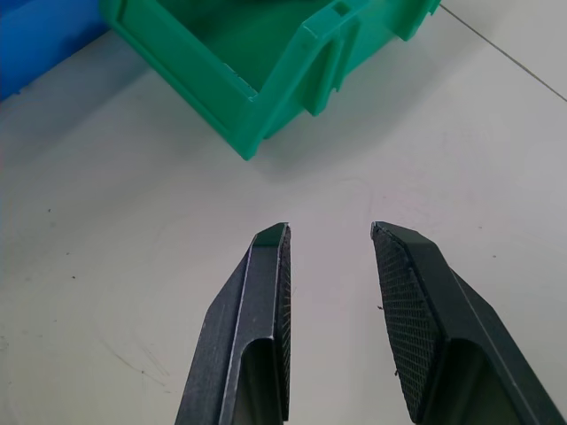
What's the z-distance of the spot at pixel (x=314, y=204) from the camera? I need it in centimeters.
19.1 cm.
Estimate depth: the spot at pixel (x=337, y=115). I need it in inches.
8.5 in.
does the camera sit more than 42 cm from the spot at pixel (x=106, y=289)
No.
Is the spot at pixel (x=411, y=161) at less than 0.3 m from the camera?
Yes.
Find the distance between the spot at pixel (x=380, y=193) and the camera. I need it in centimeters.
20.1 cm.
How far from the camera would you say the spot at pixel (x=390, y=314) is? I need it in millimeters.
84 mm.
